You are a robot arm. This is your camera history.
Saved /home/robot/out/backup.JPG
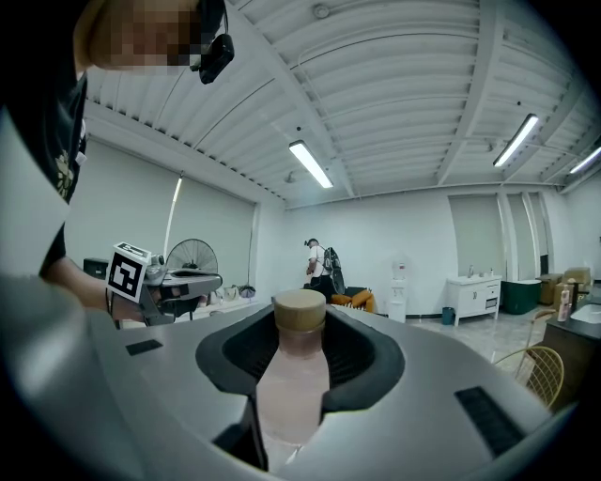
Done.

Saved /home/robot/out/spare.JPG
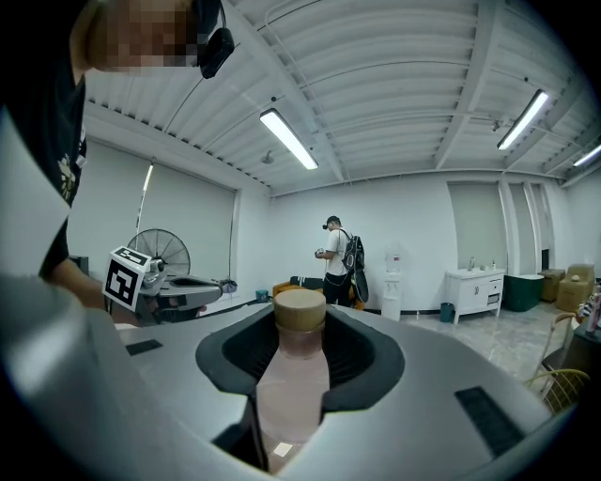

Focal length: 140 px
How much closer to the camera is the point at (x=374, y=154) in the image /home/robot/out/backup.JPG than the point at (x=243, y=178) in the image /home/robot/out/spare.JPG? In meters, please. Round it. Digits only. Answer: 1.0
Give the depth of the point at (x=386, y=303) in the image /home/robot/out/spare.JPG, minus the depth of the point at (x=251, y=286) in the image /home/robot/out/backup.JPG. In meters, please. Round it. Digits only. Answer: -1.1
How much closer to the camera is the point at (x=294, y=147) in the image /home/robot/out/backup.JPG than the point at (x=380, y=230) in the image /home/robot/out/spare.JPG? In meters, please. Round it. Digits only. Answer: 1.1
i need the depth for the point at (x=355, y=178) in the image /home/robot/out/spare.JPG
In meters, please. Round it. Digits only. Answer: 2.8
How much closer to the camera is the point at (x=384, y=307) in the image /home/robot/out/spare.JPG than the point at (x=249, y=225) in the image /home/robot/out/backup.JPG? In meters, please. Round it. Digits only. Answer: 1.3
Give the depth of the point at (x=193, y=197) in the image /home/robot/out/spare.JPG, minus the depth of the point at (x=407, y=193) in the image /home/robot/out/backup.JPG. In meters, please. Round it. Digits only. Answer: -0.4
